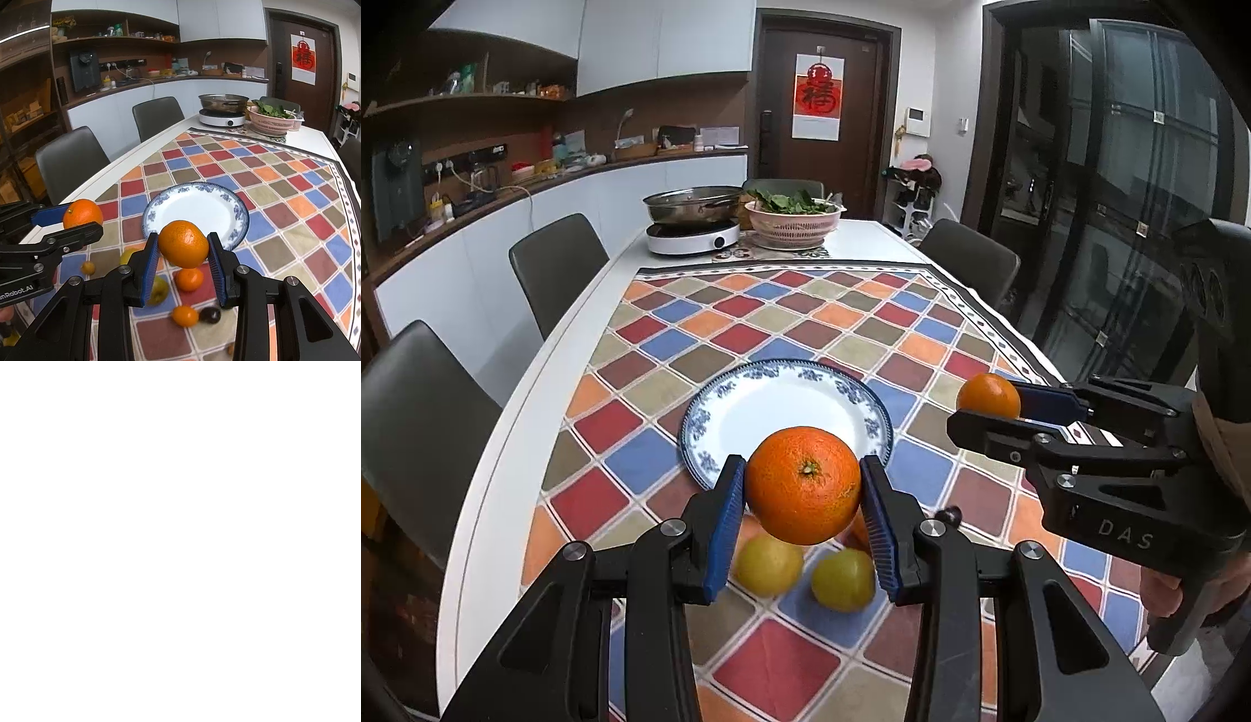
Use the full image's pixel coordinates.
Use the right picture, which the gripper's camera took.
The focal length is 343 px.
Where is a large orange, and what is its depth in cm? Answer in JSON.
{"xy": [803, 484], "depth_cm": 9.6}
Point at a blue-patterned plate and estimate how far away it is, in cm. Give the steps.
Position in the image: (707, 426)
Edge pixels: (679, 432), (882, 402)
Size in the image = √((882 − 679)² + (432 − 402)²) = 205 px
True size ≈ 22.2 cm
Distance from the camera = focal length × true size / size in the image = 343 × 22.2 / 205 = 37.1 cm
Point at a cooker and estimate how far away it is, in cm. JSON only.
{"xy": [692, 222], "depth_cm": 72.5}
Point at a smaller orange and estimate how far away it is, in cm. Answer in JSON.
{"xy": [989, 396], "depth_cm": 14.0}
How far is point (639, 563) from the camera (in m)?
0.062
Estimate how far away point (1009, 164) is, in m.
1.427
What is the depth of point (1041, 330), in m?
1.324
